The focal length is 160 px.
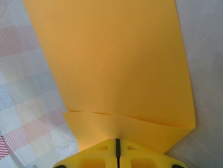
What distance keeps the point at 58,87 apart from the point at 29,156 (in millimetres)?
284

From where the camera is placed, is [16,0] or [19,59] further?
[19,59]

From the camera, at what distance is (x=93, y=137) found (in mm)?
112

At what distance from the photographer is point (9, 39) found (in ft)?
0.529

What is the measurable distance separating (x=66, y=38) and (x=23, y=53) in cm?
7.8

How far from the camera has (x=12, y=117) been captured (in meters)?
0.301

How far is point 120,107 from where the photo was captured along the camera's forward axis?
83 millimetres

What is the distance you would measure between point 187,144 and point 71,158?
1.89 inches

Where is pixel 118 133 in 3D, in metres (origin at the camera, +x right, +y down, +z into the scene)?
(0.004, 0.028, 0.092)

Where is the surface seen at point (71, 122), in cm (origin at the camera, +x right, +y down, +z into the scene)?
(-3.1, 3.0, 12.6)

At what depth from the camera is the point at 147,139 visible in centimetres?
7.7

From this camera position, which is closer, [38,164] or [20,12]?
[20,12]

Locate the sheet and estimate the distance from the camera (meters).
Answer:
[109,48], 0.073 meters

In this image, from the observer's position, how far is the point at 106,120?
3.75 inches

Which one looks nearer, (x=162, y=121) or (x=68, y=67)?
(x=162, y=121)

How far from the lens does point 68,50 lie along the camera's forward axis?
98 mm

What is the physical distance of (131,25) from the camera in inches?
2.42
